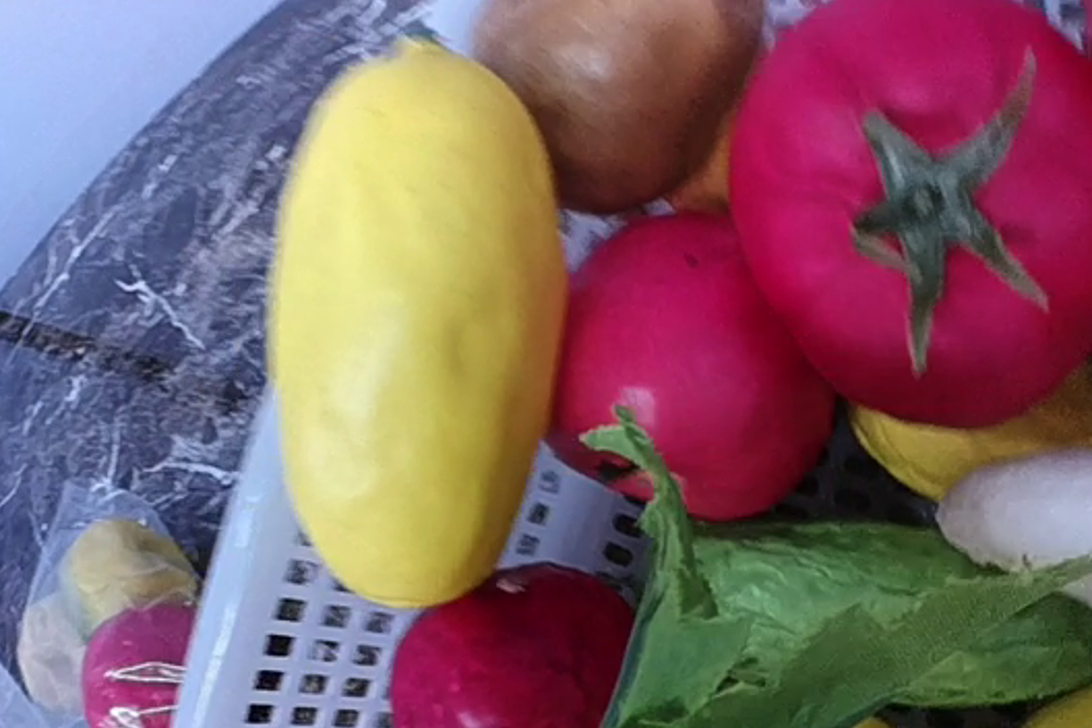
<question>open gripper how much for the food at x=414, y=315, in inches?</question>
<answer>2.1 in wide.</answer>
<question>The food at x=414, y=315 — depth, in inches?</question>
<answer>It's roughly 4.4 in from the lens.</answer>
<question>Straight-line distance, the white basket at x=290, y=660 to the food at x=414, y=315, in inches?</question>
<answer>About 4.3 in.</answer>
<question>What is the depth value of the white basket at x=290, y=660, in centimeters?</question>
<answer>Close to 17.9 cm.</answer>
